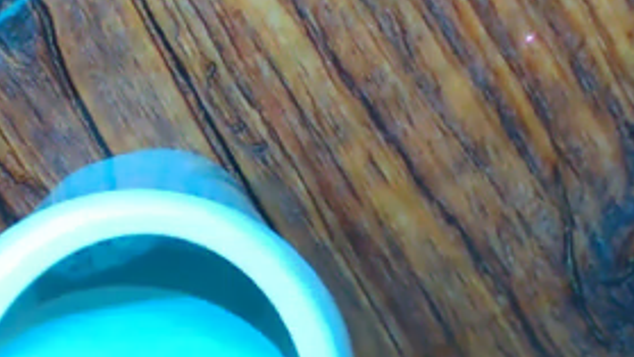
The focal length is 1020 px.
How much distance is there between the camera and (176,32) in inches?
16.53

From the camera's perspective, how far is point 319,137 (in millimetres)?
438

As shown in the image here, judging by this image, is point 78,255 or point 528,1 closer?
point 78,255

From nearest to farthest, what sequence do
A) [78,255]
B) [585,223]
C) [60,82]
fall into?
[78,255], [60,82], [585,223]

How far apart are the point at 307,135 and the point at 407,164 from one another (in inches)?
1.78

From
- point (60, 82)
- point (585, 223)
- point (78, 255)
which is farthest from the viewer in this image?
point (585, 223)

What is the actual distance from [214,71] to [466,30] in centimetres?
10.6

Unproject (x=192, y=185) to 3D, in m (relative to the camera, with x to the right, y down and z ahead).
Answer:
(-0.050, 0.003, 0.409)

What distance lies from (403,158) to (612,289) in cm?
11.3

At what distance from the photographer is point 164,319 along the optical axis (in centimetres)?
29.0

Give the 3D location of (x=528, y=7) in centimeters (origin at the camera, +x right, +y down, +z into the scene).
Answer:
(8.7, -7.0, 43.7)

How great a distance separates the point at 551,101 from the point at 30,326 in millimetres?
254

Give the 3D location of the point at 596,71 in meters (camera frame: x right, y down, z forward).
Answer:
(0.117, -0.045, 0.448)

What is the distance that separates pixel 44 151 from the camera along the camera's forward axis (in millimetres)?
423

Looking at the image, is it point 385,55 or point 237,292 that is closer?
point 237,292

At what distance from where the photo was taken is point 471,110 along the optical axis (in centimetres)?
44.4

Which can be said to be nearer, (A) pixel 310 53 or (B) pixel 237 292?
(B) pixel 237 292

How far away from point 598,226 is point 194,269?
230 millimetres

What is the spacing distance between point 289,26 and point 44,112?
0.11m

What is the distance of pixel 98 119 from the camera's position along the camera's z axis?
0.42 meters

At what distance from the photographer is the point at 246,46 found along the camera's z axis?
1.395ft

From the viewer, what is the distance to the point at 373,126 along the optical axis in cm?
44.0

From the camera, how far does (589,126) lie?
45.3cm
